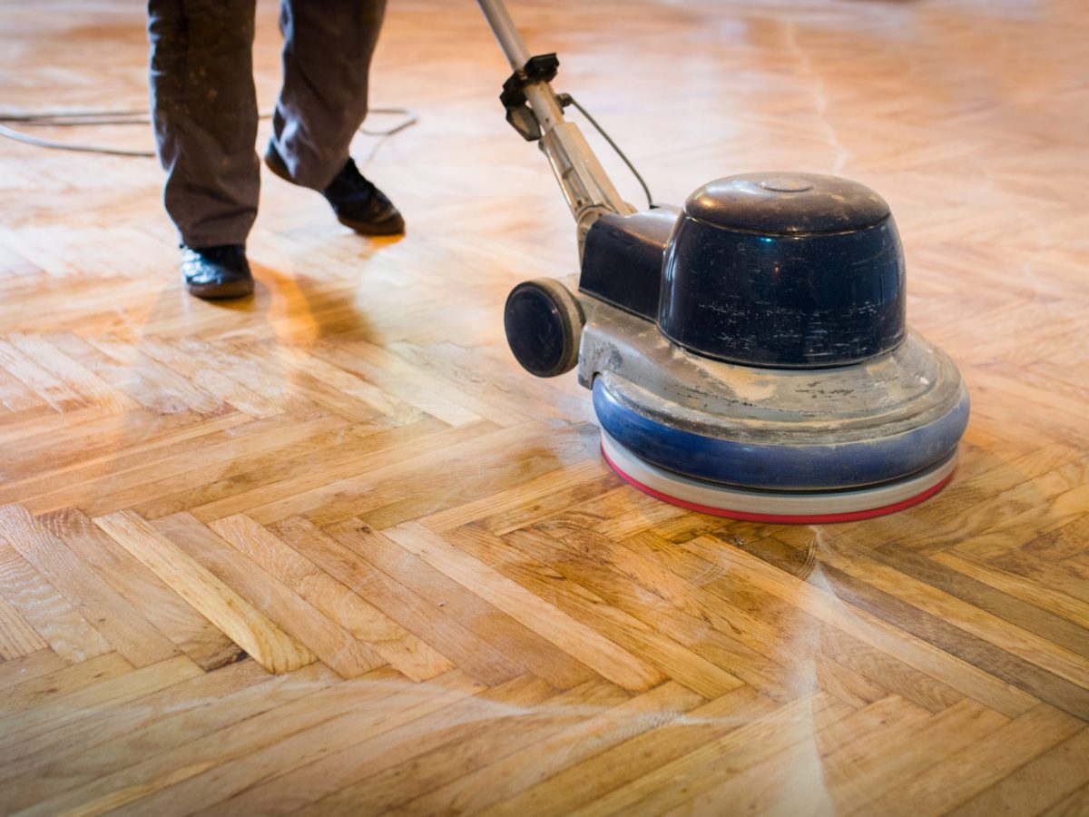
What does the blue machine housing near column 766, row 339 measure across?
Approx. 1.5 ft.
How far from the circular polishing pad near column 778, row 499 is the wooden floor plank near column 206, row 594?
Approx. 2.1 ft.
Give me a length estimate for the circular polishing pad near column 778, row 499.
Approx. 1.2 ft.
